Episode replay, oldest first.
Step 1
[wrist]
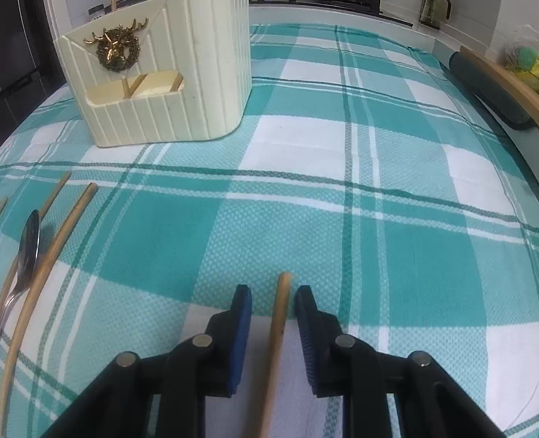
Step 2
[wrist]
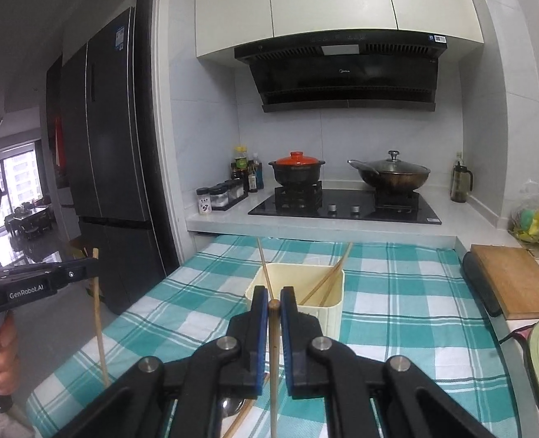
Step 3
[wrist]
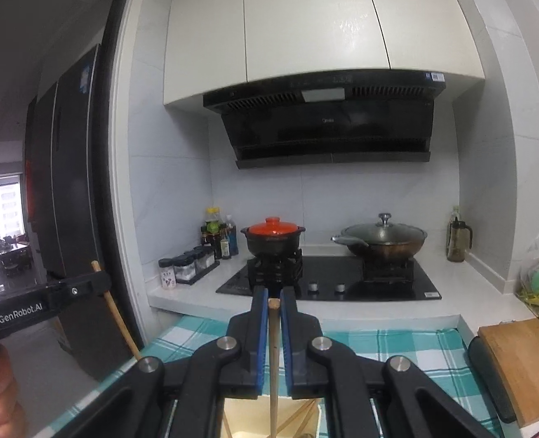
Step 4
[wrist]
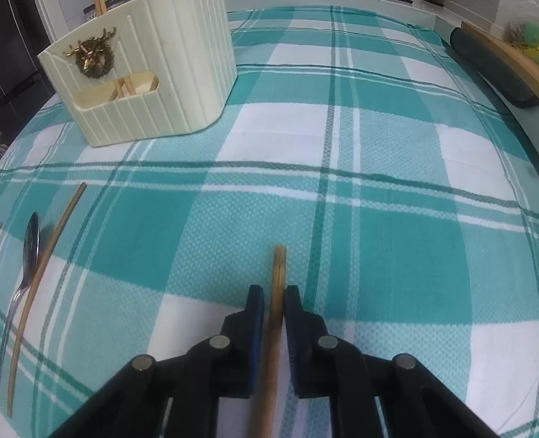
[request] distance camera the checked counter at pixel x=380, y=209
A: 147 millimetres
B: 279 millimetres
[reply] A
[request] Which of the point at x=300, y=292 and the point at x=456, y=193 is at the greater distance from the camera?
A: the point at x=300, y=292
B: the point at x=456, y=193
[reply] B
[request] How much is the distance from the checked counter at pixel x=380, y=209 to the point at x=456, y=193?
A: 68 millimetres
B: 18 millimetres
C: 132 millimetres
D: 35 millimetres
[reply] A
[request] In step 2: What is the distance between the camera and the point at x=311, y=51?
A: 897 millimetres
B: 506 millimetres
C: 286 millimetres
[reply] A
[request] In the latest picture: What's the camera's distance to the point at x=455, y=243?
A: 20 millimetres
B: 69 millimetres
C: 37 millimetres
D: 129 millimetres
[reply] D
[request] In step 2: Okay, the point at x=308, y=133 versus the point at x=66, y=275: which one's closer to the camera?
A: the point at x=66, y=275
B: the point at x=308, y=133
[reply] A
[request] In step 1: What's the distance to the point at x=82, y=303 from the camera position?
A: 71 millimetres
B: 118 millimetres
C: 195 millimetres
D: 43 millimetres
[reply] B
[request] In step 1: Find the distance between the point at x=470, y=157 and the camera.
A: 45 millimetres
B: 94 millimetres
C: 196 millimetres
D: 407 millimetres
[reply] C
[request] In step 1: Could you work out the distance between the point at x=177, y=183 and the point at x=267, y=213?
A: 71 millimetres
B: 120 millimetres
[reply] A
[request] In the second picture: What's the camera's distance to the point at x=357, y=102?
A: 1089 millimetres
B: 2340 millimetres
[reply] A
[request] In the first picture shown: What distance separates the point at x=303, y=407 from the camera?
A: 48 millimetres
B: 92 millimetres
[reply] B
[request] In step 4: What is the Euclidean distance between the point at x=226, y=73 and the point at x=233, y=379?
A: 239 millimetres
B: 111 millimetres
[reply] A
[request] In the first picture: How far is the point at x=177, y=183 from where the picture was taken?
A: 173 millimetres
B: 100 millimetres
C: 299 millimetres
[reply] A
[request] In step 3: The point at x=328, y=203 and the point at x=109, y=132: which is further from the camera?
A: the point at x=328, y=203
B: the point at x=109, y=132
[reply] A
